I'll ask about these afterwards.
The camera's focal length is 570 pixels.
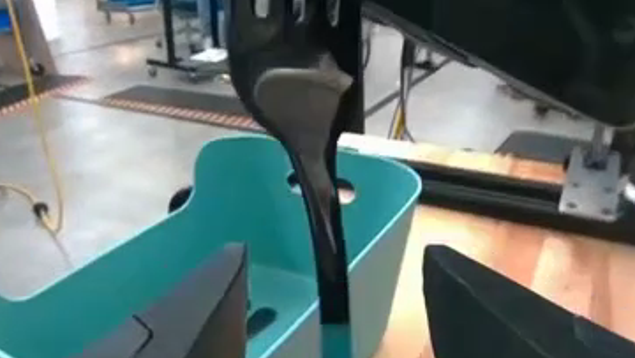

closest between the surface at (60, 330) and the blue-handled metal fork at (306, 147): the blue-handled metal fork at (306, 147)
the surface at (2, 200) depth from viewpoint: 2.62m
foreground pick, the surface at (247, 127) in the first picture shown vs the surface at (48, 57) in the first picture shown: the surface at (247, 127) in the first picture shown
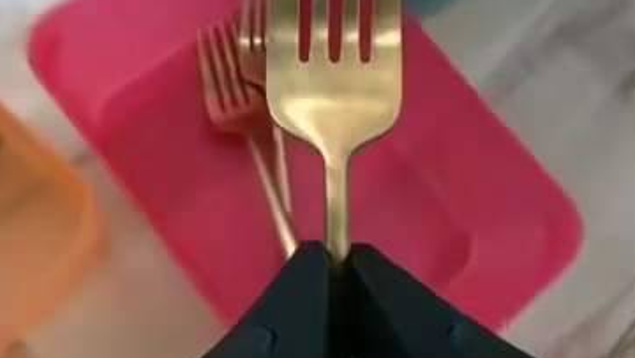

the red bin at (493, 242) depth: 0.25m
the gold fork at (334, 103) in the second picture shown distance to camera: 0.11m
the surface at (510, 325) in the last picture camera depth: 0.27m
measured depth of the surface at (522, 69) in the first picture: 0.11m
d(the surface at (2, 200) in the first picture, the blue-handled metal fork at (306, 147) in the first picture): 2.92m
